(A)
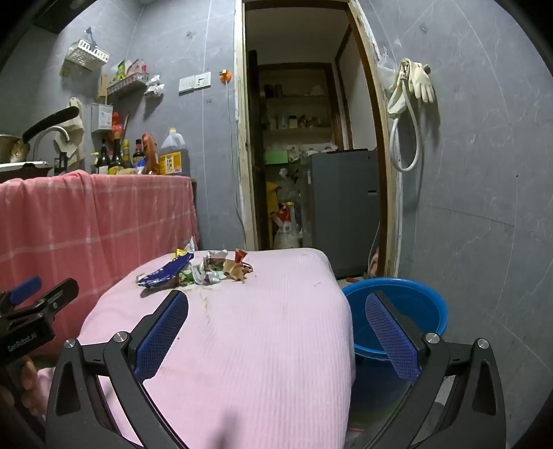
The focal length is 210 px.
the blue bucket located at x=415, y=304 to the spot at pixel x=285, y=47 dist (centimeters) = 237.6
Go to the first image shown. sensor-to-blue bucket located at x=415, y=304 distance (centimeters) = 41.5
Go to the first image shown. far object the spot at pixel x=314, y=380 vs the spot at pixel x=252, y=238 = spot at pixel x=252, y=238
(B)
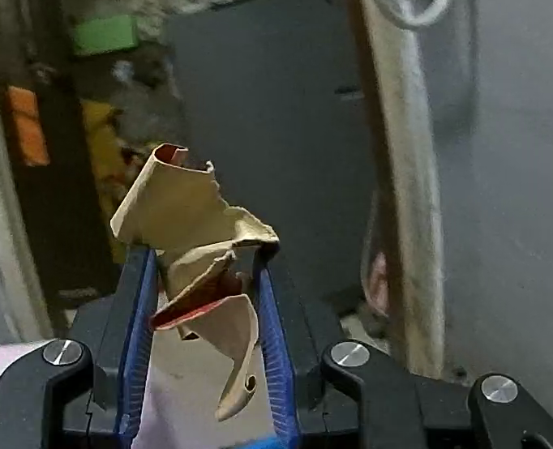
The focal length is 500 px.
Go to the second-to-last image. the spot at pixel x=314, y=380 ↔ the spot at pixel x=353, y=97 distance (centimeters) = 205.4
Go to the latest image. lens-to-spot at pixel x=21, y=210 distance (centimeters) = 78.8
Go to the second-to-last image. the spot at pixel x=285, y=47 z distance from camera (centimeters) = 157.9
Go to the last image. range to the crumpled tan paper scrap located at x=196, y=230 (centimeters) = 11.9
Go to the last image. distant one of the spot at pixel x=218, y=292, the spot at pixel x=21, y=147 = spot at pixel x=21, y=147
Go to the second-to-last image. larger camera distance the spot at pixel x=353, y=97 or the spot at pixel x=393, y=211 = spot at pixel x=353, y=97
